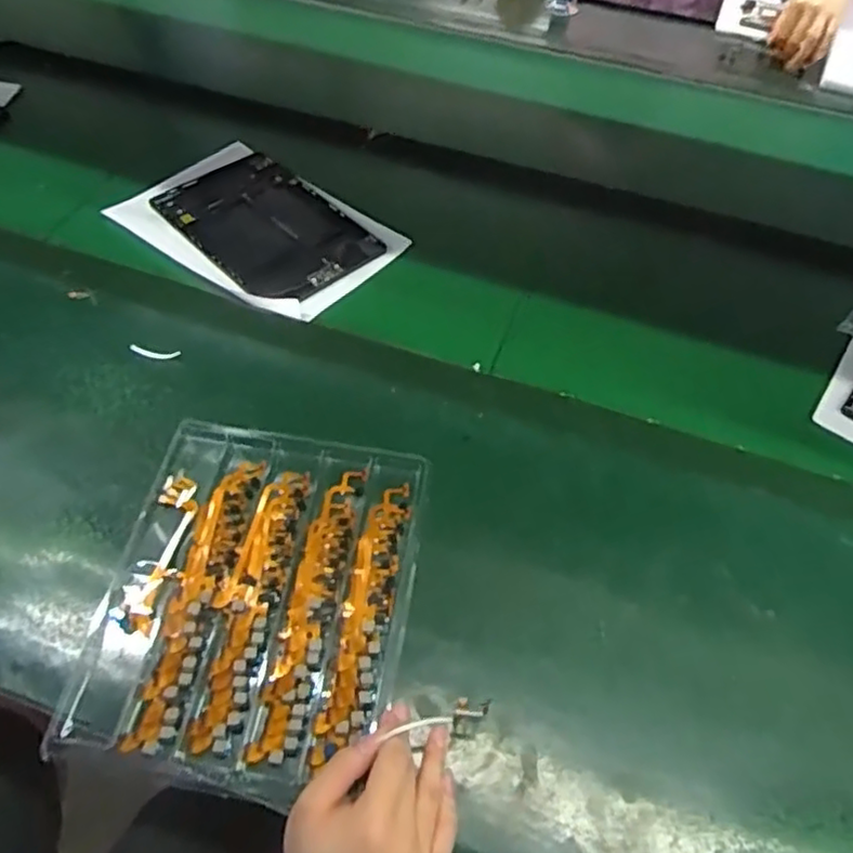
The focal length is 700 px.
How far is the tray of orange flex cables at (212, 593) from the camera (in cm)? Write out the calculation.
Edges: (276, 432), (192, 785)
Real span ~ 27.7 cm
Apparent span = sqrt((276 - 192)**2 + (785 - 432)**2) = 363 px
Distance from the camera = focal length * real span / apparent span = 700 * 27.7 / 363 = 53.4 cm
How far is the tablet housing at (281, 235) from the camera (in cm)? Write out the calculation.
Edges: (149, 201), (385, 250)
Real span ~ 26.5 cm
Apparent span = sqrt((385 - 149)**2 + (250 - 201)**2) = 241 px
Distance from the camera = focal length * real span / apparent span = 700 * 26.5 / 241 = 77.0 cm
